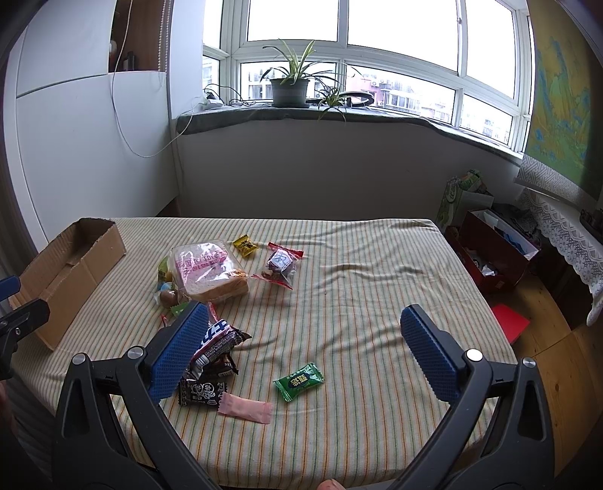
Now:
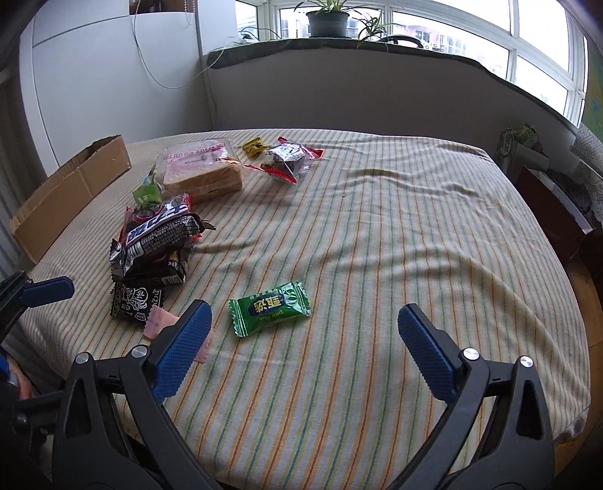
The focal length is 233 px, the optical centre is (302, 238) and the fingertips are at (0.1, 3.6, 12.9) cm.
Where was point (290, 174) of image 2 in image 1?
[286, 282]
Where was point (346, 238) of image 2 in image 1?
[334, 329]
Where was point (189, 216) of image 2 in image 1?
[234, 332]
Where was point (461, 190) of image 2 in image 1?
[409, 271]
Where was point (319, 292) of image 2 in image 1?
[325, 367]
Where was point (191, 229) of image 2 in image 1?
[237, 340]
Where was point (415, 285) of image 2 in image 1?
[380, 353]
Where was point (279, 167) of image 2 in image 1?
[277, 277]
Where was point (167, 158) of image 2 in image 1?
[180, 265]
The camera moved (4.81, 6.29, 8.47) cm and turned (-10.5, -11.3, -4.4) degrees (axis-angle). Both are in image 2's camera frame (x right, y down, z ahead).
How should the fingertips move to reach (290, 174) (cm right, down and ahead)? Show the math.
Match in image 1: (286, 282)
Lens distortion: small
With the camera's turn undone = (286, 282) rotated by (10.5, 11.3, 4.4) degrees = (330, 239)
Disparity in y = 239 − 174 = 65 px
Pixels from centre = 239 − 238 = 1 px
Depth = (focal length × move down − pixels from centre × move ahead) / disparity = (233 × 6.29 − 1 × 8.47) / 65 = (1465.57 − 8.47) / 65 = 1457.1 / 65 = 22.4 cm
Right of the camera = (x − centre x) × depth / focal length = (290 − 302) × 22.4 / 233 = -1.2 cm
Down from the camera = (y − centre y) × depth / focal length = (174 − 238) × 22.4 / 233 = -6.2 cm
From the fingertips = (right, down, depth) − fingertips = (-1.2, -6.2, 22.4) − (0.1, 3.6, 12.9) = (-1.3, -9.8, 9.5) cm
If I closed now, would that point be between the fingertips? no
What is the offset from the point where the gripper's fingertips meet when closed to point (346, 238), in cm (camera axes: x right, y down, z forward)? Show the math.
Match in image 1: (334, 329)
Lens distortion: too large to triangulate
Depth ≈ 17.1 cm
Right of the camera = (x − centre x) × depth / focal length = (346 − 302) × 17.1 / 233 = 3.2 cm
Down from the camera = (y − centre y) × depth / focal length = (238 − 238) × 17.1 / 233 = 0.0 cm
From the fingertips = (right, down, depth) − fingertips = (3.2, 0.0, 17.1) − (0.1, 3.6, 12.9) = (3.1, -3.6, 4.2) cm
If I closed now, would that point be between the fingertips? no
